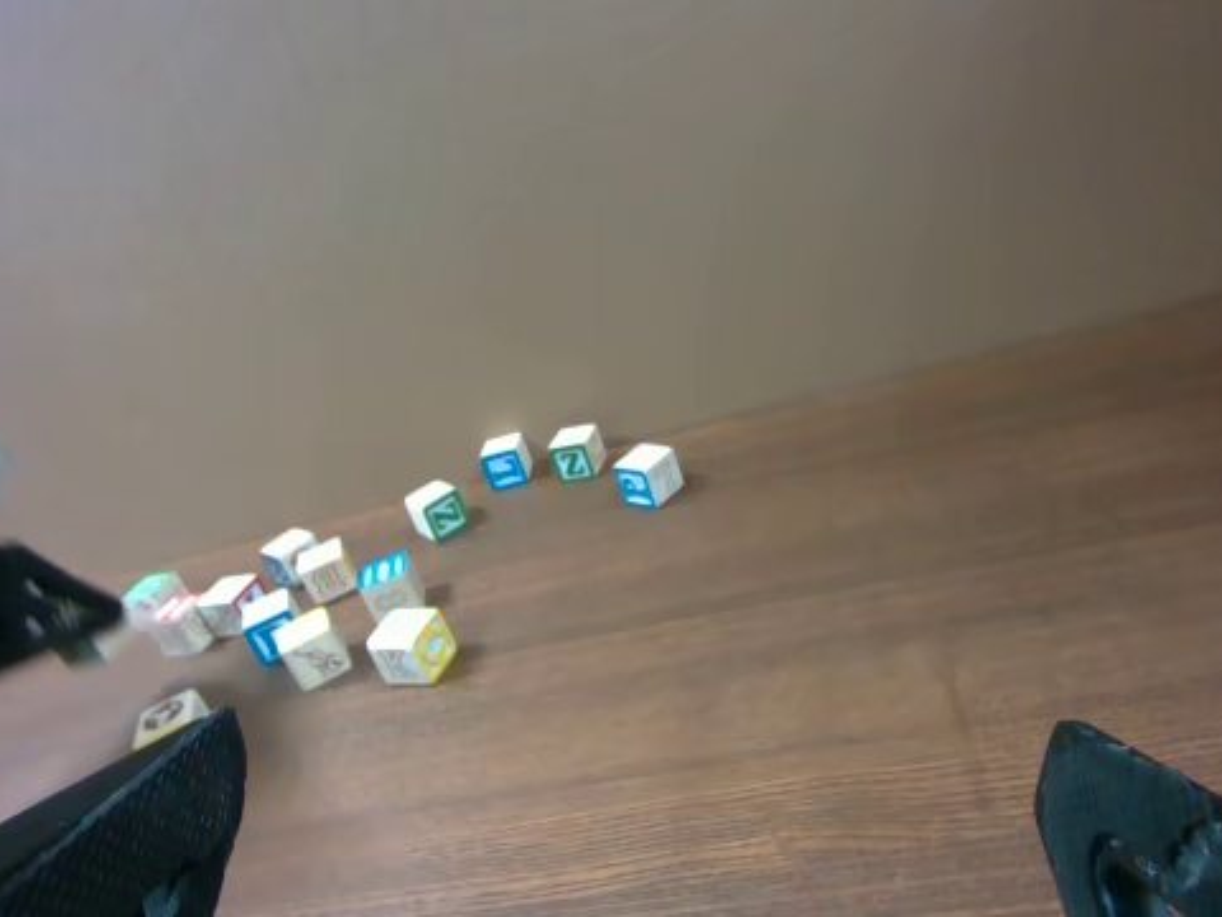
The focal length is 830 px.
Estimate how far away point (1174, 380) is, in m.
0.489
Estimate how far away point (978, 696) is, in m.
0.325
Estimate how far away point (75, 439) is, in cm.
66.4
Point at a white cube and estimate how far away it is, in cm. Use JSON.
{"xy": [311, 648], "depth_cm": 46.0}
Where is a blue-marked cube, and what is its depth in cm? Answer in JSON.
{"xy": [268, 612], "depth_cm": 50.1}
